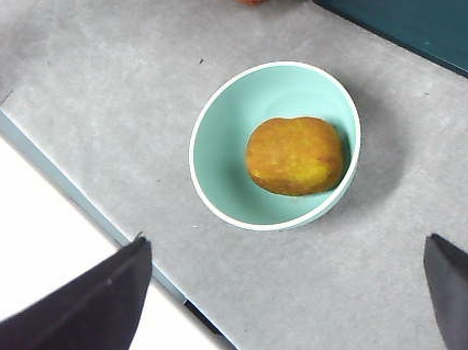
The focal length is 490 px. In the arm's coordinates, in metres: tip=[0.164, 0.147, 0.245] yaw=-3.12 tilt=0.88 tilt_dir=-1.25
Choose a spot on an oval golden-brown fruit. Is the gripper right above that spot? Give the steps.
Oval golden-brown fruit: pixel (294, 156)
Where the gripper would land: (403, 328)
Gap right in the picture ≈ -0.055 m
Gap up in the picture ≈ 0.104 m
Picture right, in the arm's axes = (cos(yaw), sin(yaw)) = (cos(-3.12), sin(-3.12)) = (-1.000, -0.022)
Picture up, in the arm's axes = (-sin(yaw), cos(yaw)) = (0.022, -1.000)
Move = gap right × picture right + gap up × picture up = -0.055 × (-1.000, -0.022) + 0.104 × (0.022, -1.000) = (0.057, -0.103) m
New position = tip + move = (0.164, 0.147) + (0.057, -0.103) = (0.221, 0.044) m
Distance to move = √(0.057² + (-0.103)²) = 0.118 m
Lined up (within 0.02 m)? 0.118 ≥ 0.02, so no
